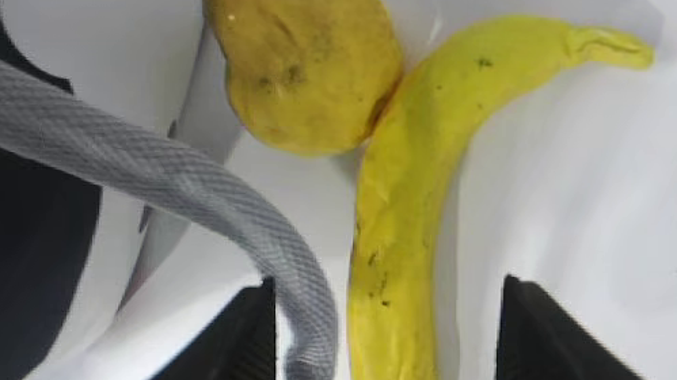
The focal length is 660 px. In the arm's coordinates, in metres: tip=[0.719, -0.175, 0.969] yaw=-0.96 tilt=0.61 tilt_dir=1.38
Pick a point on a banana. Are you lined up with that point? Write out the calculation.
Banana: pixel (407, 269)
Going straight down, the gripper lands at: (548, 251)
Gap right in the picture ~ -0.042 m
Gap up in the picture ~ -0.005 m
Picture right, in the arm's axes = (cos(yaw), sin(yaw)) = (cos(-0.96), sin(-0.96)) = (0.574, -0.819)
Picture up, in the arm's axes = (-sin(yaw), cos(yaw)) = (0.819, 0.574)
Move = gap right * picture right + gap up * picture up = -0.042 * (0.574, -0.819) + (-0.005) * (0.819, 0.574) = (-0.028, 0.032) m
Goal = tip + move = (0.719, -0.175) + (-0.028, 0.032) = (0.691, -0.143) m
Distance to move = sqrt((-0.028)**2 + 0.032**2) = 0.043 m
Lined up (within 0.02 m)? 0.043 >= 0.02, so no
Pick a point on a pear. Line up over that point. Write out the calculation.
Pear: pixel (308, 56)
Going straight down, the gripper lands at: (548, 251)
Gap right in the picture ~ -0.069 m
Gap up in the picture ~ 0.070 m
Picture right, in the arm's axes = (cos(yaw), sin(yaw)) = (cos(-0.96), sin(-0.96)) = (0.574, -0.819)
Picture up, in the arm's axes = (-sin(yaw), cos(yaw)) = (0.819, 0.574)
Move = gap right * picture right + gap up * picture up = -0.069 * (0.574, -0.819) + 0.070 * (0.819, 0.574) = (0.018, 0.097) m
Goal = tip + move = (0.719, -0.175) + (0.018, 0.097) = (0.737, -0.078) m
Distance to move = sqrt(0.018**2 + 0.097**2) = 0.099 m
Already lined up (within 0.02 m)? 0.099 >= 0.02, so no
